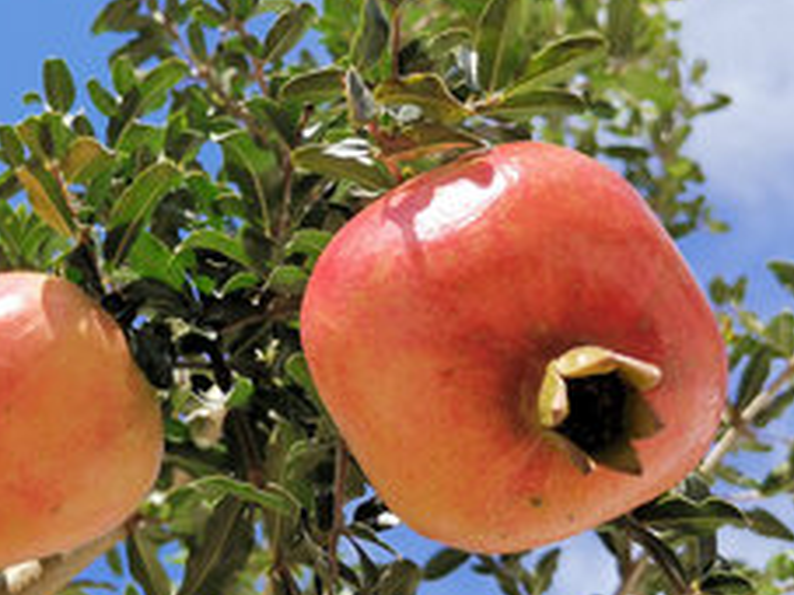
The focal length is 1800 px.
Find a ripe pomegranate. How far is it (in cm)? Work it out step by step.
Pixel: (512, 348)
Opposite edges: (320, 260), (711, 439)
Apparent span = √((711 − 320)² + (439 − 260)²) = 430 px
Real span ≈ 8.8 cm
Depth = focal length × real span / apparent span = 1800 × 8.8 / 430 = 36.8 cm
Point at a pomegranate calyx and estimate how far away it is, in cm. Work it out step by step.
Pixel: (599, 407)
Opposite edges: (571, 351), (631, 474)
Apparent span = √((631 − 571)² + (474 − 351)²) = 137 px
Real span ≈ 2.7 cm
Depth = focal length × real span / apparent span = 1800 × 2.7 / 137 = 35.5 cm
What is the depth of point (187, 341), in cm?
49.4
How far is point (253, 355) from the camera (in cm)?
49.9
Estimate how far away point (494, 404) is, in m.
0.364
